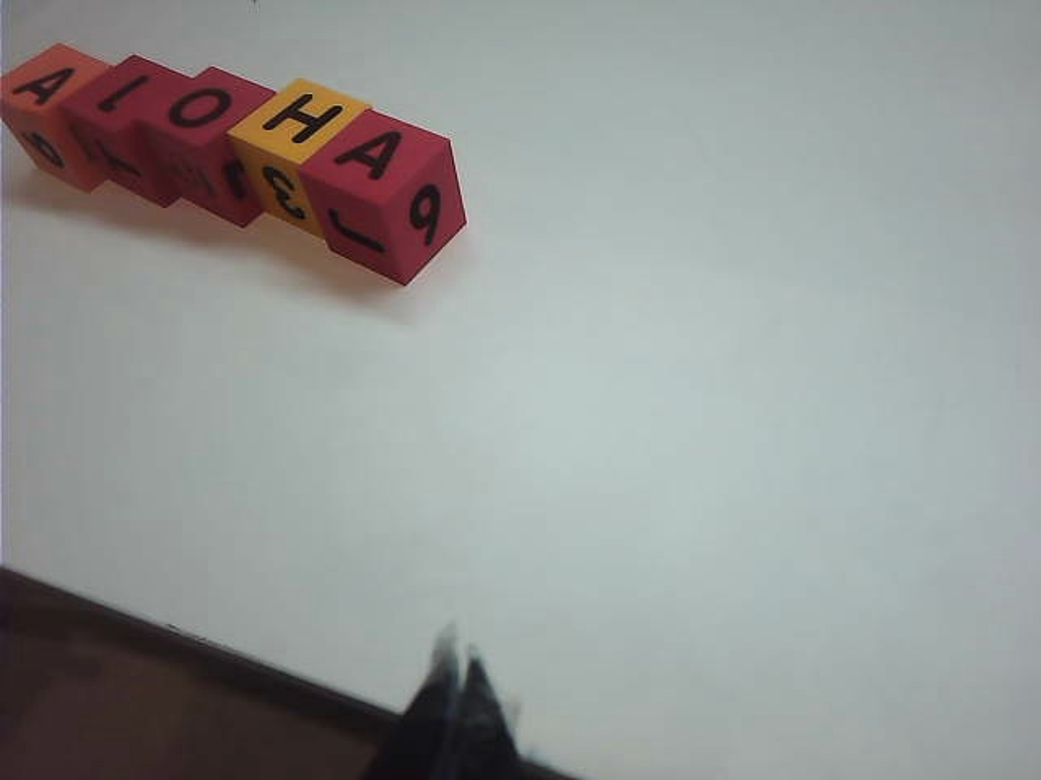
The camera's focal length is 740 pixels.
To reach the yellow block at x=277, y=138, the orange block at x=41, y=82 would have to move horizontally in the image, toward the right.
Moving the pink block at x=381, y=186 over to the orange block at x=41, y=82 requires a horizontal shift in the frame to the left.
